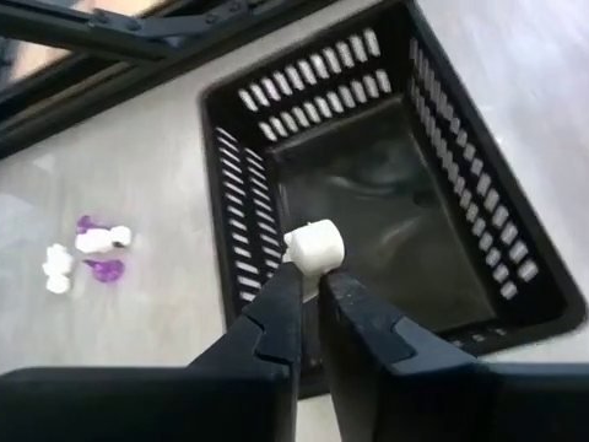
the point at (436, 197) camera depth - 19 cm
the point at (362, 295) camera depth - 9 cm
the point at (115, 111) camera depth - 33 cm
